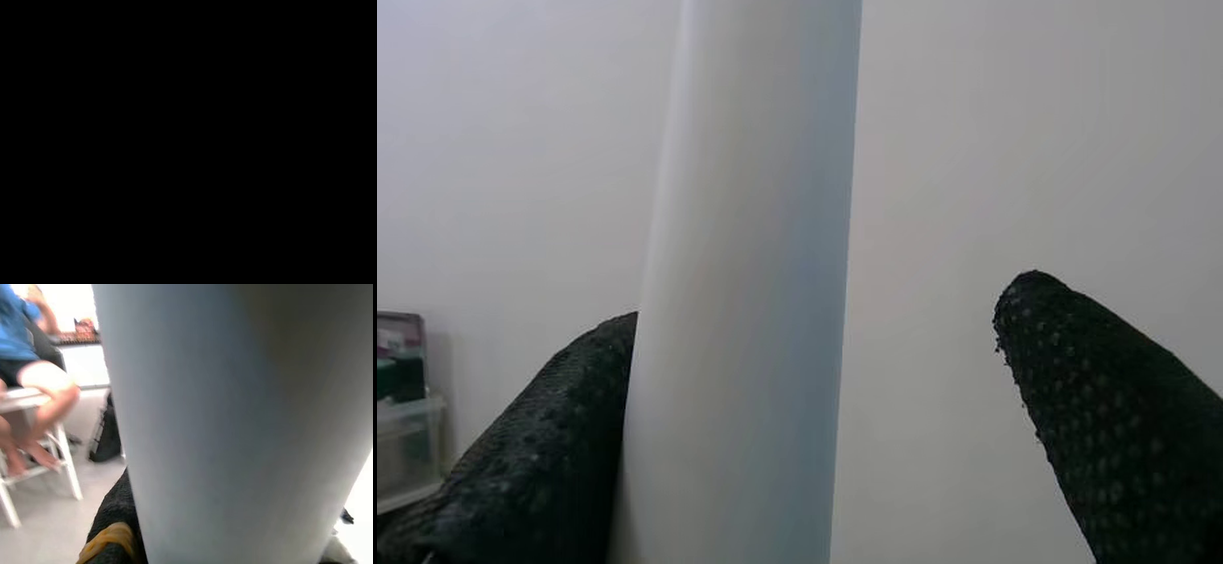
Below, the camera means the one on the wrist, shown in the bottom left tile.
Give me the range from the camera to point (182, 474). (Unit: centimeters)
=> 5
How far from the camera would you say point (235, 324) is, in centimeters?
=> 4
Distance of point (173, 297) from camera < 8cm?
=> Yes.
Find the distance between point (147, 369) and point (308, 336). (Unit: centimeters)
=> 3
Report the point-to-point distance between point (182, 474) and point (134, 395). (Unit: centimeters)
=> 2
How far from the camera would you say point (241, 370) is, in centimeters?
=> 4
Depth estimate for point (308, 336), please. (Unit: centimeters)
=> 4
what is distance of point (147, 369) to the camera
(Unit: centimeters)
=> 5
